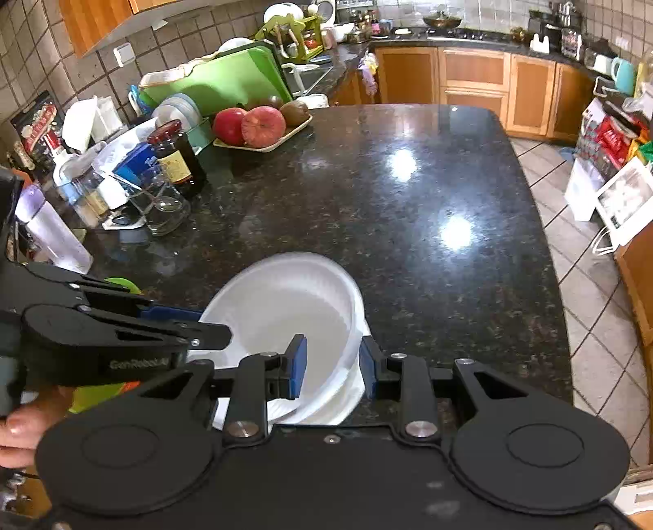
Distance of the point at <566, 280> from the lens?

129.7 cm

Relative to the point at <178, 450>, how far back does the point at <307, 25> sit?

152.9 cm

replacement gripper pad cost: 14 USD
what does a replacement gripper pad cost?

A replacement gripper pad costs 14 USD.

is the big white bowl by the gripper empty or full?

The white bowl looks empty.

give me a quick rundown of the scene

It's a kitchen with a dark, speckled stone counter, wooden cabinets and a tiled floor. A white bowl sits close to the black gripper, and there's a cluster of jars, fruit and other kitchen items on the left. A hand is also partly visible at the left edge.

What distance separates the point at <306, 48> from the green cutting board at <220, 90>?

136.6 cm

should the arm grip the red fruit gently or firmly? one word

Gently

the green cutting board at <220, 90> further than 40 cm from cam

Yes

